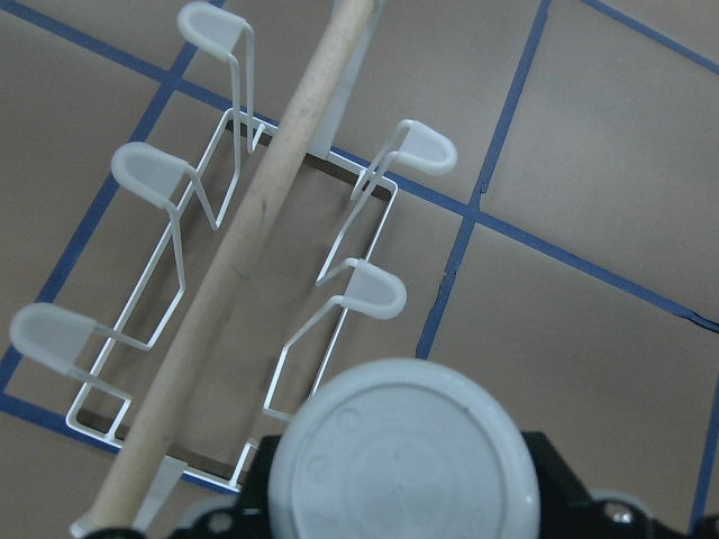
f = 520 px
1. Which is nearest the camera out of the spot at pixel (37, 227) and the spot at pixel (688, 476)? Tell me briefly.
The spot at pixel (37, 227), I think.
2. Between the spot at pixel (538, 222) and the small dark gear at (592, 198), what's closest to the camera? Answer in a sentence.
This photo doesn't show any small dark gear.
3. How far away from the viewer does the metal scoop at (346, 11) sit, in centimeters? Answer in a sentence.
I can't see the metal scoop here.
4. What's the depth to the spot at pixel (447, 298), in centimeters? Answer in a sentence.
It's roughly 38.3 cm from the lens.
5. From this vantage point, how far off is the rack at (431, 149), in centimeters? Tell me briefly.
Close to 22.1 cm.
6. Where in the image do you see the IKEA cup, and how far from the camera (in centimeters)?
(400, 448), 12.6 cm
